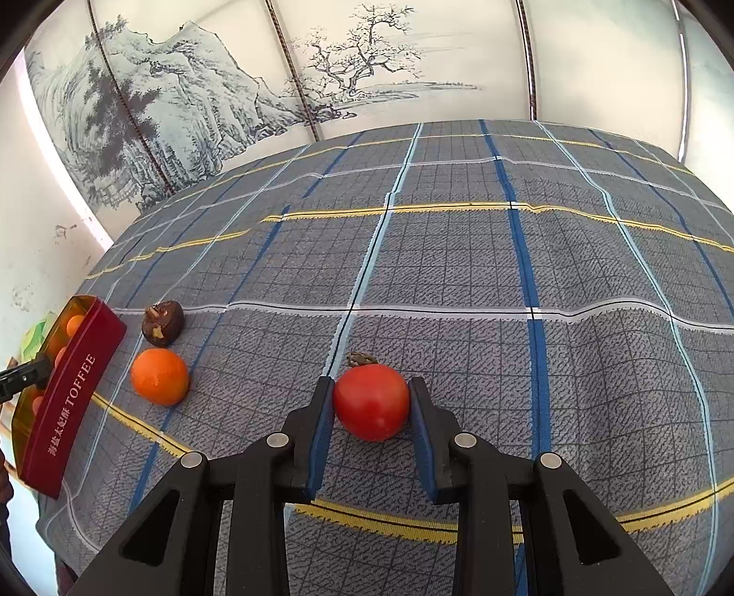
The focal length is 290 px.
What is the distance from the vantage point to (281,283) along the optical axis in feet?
0.685

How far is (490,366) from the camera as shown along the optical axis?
0.418 feet

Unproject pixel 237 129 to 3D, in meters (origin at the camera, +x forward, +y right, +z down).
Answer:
(0.588, -0.324, -0.427)

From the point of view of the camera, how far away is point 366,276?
0.626 ft

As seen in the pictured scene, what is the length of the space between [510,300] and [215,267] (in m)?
0.254

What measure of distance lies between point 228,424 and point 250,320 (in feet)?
0.249

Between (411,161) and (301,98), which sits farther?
(301,98)

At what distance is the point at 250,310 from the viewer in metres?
0.196

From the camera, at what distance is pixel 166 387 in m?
0.136

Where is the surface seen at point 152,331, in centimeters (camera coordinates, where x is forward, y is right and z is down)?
(18.6, -17.3, 2.5)

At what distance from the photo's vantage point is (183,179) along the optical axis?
27.05 inches

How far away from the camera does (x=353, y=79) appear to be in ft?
1.609

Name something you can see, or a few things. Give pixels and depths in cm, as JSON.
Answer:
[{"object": "tomato", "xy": [371, 403], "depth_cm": 10.4}]

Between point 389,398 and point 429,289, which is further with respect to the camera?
point 429,289

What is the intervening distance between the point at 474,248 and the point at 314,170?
27.2 centimetres

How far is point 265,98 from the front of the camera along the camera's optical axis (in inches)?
20.99

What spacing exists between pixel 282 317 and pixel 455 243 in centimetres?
12.7

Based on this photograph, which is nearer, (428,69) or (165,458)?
(165,458)
